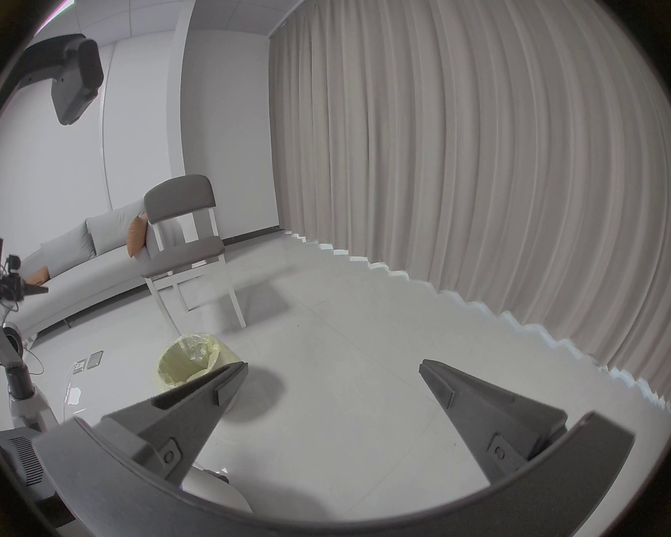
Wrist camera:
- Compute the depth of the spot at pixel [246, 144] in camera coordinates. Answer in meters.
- It's roughly 1.966 m from the lens.
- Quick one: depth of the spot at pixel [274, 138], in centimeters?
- The depth is 207.6 cm.
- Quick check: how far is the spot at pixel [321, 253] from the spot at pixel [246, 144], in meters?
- Around 1.733 m.
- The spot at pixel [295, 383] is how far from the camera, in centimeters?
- It's roughly 64.1 cm from the lens.
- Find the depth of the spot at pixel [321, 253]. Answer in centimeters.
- I'd estimate 183.5 cm.
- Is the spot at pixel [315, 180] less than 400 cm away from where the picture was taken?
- Yes
